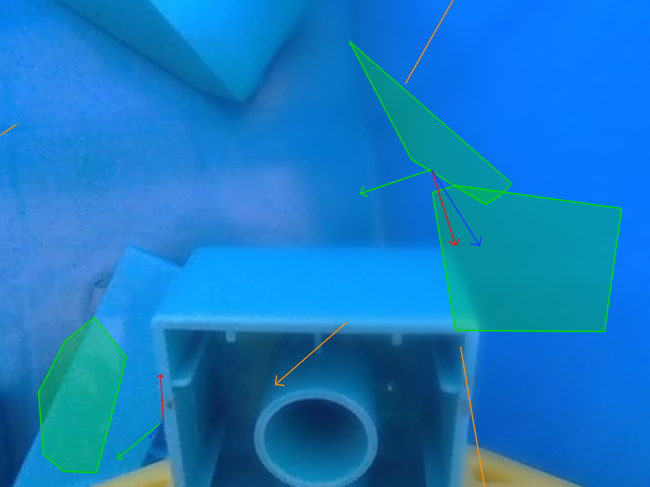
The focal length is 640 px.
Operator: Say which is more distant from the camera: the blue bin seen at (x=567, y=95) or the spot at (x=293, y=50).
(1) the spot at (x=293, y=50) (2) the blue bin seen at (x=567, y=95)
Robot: 1
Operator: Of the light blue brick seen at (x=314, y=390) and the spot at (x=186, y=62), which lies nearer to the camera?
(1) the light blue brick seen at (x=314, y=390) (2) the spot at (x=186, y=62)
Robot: 1
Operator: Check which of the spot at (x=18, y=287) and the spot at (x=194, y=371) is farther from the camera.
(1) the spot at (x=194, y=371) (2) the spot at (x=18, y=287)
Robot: 2
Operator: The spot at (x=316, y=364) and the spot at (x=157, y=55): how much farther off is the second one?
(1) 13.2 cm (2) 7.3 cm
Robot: 2
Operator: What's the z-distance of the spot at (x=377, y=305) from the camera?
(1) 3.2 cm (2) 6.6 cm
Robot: 2
